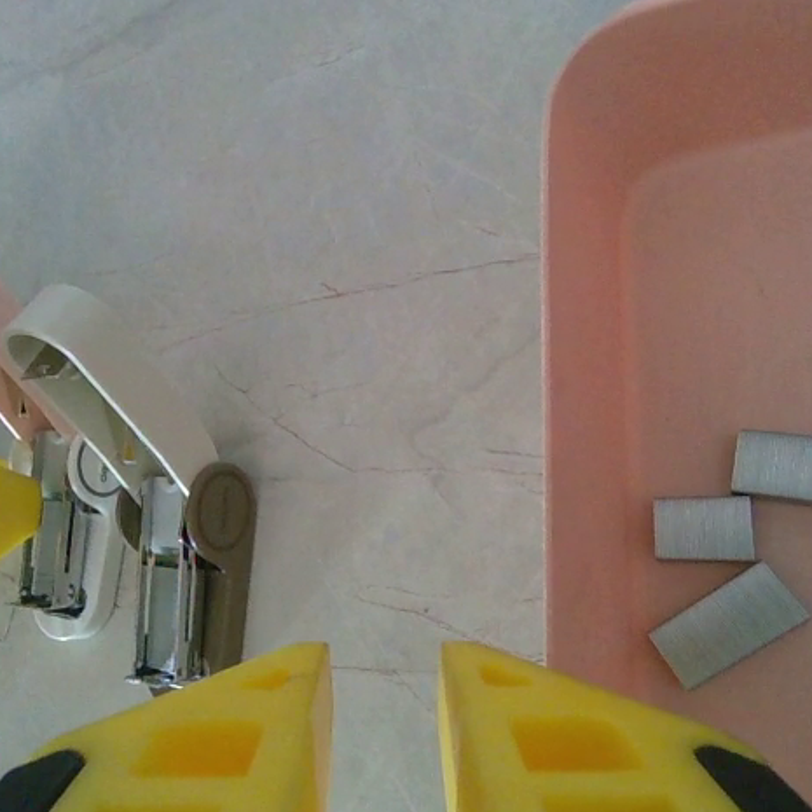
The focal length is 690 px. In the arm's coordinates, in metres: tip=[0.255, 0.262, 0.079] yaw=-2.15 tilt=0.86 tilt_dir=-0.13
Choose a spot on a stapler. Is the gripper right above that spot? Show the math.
Stapler: pixel (109, 374)
Where the gripper would land: (516, 656)
Error right in the picture ≈ -0.070 m
Error up in the picture ≈ 0.060 m
Picture right, in the arm's axes = (cos(yaw), sin(yaw)) = (cos(-2.15), sin(-2.15)) = (-0.547, -0.837)
Picture up, in the arm's axes = (-sin(yaw), cos(yaw)) = (0.837, -0.547)
Move = error right · picture right + error up · picture up = -0.070 · (-0.547, -0.837) + 0.060 · (0.837, -0.547) = (0.089, 0.026) m
Goal = tip + move = (0.255, 0.262) + (0.089, 0.026) = (0.344, 0.288) m
Length of the move = √(0.089² + 0.026²) = 0.093 m
Lined up (within 0.02 m)? 0.093 ≥ 0.02, so no
